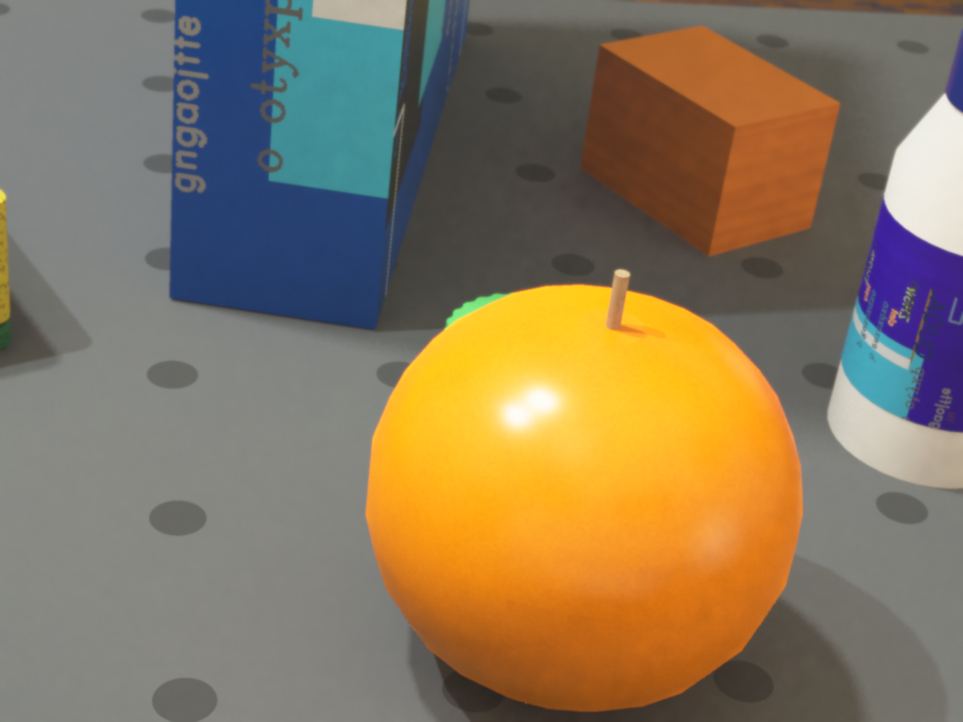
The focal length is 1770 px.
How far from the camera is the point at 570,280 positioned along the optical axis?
449mm

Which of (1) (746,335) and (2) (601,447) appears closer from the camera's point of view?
(2) (601,447)

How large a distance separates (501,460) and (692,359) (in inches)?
1.48

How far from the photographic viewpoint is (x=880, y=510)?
1.248 feet

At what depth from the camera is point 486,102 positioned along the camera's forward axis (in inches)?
21.05

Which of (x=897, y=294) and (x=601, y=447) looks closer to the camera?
(x=601, y=447)

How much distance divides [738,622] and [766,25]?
1.196 ft

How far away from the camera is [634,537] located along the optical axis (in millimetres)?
276

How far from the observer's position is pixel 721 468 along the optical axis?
28.2cm

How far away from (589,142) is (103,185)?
0.13 meters

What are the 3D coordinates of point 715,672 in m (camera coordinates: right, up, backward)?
(0.044, -0.058, -0.331)

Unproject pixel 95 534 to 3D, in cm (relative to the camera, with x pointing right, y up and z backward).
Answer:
(-7.5, -3.4, -34.5)

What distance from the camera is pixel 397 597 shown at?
0.30 m

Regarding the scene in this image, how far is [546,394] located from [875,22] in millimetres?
391

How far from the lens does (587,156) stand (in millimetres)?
500

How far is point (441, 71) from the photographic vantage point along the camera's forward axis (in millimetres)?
499

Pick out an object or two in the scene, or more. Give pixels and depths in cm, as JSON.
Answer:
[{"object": "block", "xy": [707, 138], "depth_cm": 45.8}]

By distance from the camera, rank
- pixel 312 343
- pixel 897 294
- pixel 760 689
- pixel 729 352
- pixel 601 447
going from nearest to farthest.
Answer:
pixel 601 447 < pixel 729 352 < pixel 760 689 < pixel 897 294 < pixel 312 343
